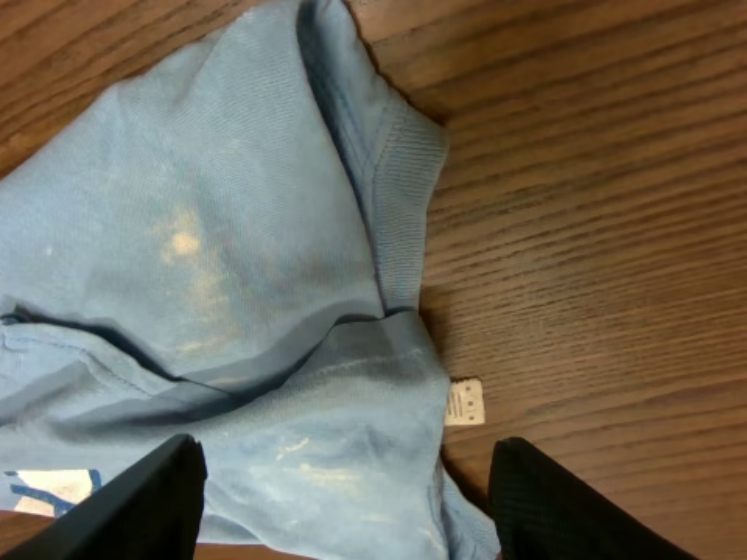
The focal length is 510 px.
- Robot, is the white tag under 24 centimeters from your finger tips?
- yes
